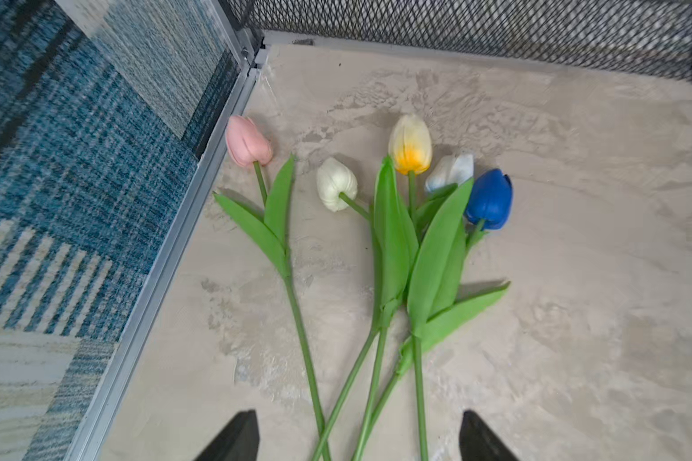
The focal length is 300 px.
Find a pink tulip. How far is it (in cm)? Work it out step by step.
Location: (249, 147)
Edge pixels: (230, 155), (259, 131)
Span in pixels = √((259 - 230)² + (155 - 131)²) = 38 px
True span ≈ 3.3 cm
Distance from the camera = focal length × true span / span in pixels = 300 × 3.3 / 38 = 26.1 cm
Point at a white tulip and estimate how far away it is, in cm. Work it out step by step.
Location: (335, 179)
Edge pixels: (317, 171), (352, 199)
Span in pixels = √((352 - 317)² + (199 - 171)²) = 45 px
True span ≈ 3.8 cm
Distance from the camera = focal length × true span / span in pixels = 300 × 3.8 / 45 = 25.3 cm
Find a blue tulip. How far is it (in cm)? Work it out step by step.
Location: (489, 204)
Edge pixels: (484, 220), (501, 170)
Span in pixels = √((501 - 484)² + (220 - 170)²) = 53 px
True span ≈ 3.9 cm
Distance from the camera = focal length × true span / span in pixels = 300 × 3.9 / 53 = 22.1 cm
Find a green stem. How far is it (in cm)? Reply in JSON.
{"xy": [353, 204], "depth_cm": 25.1}
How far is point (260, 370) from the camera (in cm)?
23.5
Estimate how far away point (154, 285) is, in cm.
32.3
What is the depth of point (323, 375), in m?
0.23
